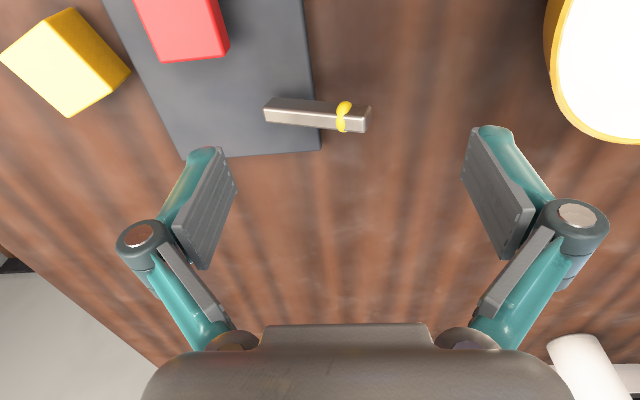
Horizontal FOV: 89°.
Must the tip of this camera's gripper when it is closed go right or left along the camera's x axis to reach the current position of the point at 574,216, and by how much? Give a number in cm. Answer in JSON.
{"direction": "right", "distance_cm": 5.7}

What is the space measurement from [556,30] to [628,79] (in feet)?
0.283

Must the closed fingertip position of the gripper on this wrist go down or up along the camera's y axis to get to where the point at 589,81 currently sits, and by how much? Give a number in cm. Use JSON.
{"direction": "up", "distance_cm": 4.7}

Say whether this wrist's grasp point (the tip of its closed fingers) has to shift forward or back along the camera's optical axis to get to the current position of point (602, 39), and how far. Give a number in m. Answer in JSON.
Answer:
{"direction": "forward", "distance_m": 0.033}

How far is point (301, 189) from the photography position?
10.23 inches

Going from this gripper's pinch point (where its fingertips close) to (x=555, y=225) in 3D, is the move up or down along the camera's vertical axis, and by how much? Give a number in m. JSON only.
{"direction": "down", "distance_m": 0.023}

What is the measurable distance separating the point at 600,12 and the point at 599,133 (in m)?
0.061

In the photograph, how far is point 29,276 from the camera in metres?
1.857

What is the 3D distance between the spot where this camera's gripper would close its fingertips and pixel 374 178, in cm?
11.9

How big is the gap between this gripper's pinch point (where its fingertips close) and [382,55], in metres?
0.087

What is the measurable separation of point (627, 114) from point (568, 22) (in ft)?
0.192

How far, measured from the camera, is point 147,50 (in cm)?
17.7

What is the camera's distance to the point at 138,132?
0.226 meters

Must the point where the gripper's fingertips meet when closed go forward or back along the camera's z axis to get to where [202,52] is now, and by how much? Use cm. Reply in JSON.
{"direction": "forward", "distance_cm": 2.1}

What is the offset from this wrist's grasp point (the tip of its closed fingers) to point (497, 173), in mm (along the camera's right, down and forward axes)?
(47, 8, -32)

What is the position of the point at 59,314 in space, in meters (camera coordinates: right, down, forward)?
(-1.323, 0.582, 1.653)

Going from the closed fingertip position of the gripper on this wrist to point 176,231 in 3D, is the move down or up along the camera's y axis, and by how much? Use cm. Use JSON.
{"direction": "down", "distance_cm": 2.6}

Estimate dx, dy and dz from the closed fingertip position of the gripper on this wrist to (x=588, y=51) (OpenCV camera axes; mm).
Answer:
(130, -61, 35)

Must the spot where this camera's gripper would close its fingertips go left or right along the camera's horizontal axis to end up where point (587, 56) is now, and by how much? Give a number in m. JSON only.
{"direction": "right", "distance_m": 0.131}

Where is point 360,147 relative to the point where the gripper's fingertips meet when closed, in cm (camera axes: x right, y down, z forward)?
(1.9, -2.1, 9.5)
